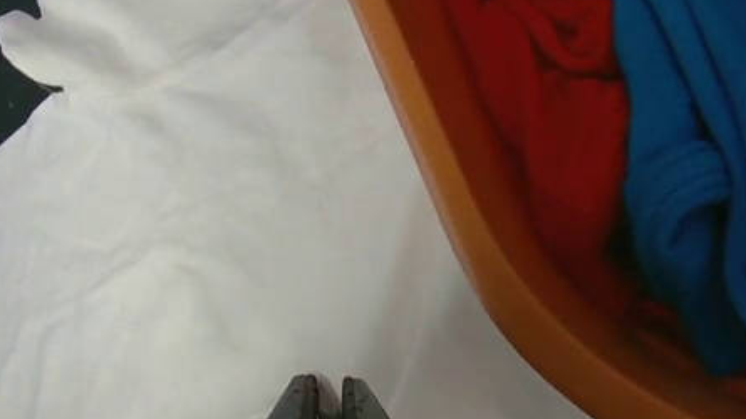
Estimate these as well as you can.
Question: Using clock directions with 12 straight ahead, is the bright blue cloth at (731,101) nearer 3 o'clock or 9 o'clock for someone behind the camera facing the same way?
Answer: 3 o'clock

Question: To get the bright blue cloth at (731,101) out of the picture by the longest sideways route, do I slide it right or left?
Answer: Left

